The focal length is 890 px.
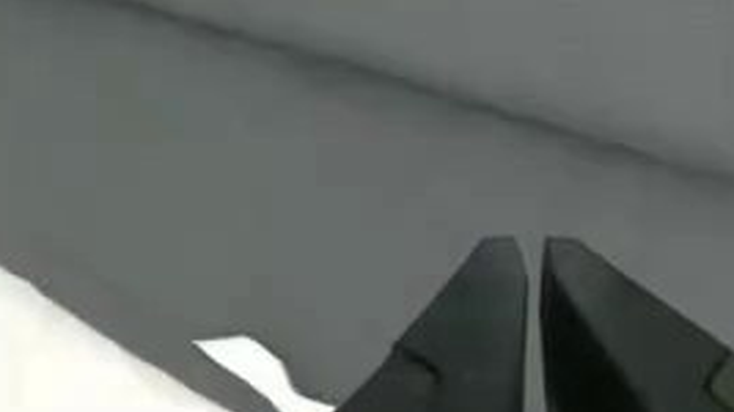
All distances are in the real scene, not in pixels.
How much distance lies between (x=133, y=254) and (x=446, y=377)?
25.7cm

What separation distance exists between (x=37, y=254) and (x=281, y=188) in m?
0.086

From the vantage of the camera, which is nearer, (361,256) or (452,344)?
(452,344)

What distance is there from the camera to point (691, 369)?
0.071m

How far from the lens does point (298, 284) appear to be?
12.12 inches

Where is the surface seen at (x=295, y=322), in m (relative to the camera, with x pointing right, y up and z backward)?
(-0.023, -0.039, -0.309)

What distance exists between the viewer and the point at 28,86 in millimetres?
311

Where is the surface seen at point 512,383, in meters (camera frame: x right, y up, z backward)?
(0.011, -0.013, -0.069)

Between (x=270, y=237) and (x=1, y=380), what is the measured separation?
104 mm

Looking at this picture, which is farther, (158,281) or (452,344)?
(158,281)

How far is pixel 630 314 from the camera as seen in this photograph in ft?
0.267

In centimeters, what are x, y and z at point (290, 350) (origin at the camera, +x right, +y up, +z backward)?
(-2.5, -4.8, -31.0)

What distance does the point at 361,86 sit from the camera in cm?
30.1

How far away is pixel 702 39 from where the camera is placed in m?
0.289

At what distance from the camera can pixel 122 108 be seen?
0.309 meters

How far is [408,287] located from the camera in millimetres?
304

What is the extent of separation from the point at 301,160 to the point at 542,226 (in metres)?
0.085

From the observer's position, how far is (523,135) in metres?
0.297

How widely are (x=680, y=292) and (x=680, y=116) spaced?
0.195 feet

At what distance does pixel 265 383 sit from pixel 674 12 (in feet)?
0.614

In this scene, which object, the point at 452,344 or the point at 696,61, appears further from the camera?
the point at 696,61
